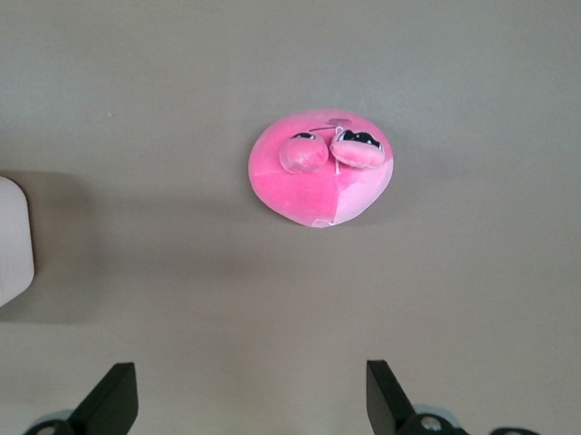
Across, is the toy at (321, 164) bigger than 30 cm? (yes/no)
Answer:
no
